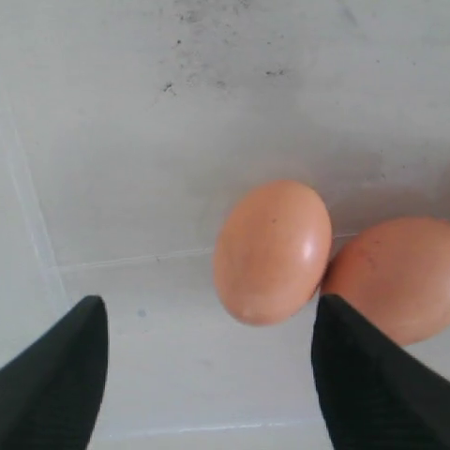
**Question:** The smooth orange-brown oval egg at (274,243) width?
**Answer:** about 4.1 centimeters

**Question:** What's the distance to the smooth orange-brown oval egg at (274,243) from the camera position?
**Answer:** about 16.1 centimeters

